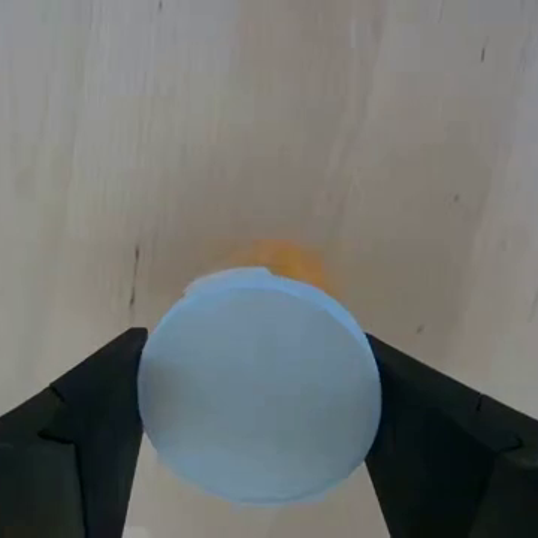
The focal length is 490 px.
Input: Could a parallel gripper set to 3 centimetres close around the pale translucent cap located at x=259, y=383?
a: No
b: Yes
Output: a
